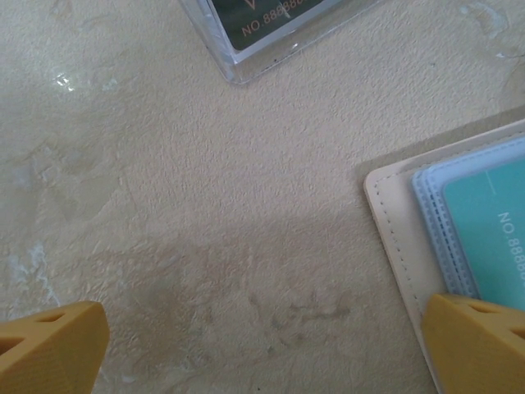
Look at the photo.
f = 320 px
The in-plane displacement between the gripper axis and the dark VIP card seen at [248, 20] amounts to 0.2 inches to the left and 3.0 inches up.
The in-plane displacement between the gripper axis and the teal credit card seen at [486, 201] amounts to 2.5 inches to the right and 1.2 inches up.
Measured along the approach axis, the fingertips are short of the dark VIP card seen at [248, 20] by 1.4 inches.
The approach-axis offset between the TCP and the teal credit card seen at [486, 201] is 0.4 inches.
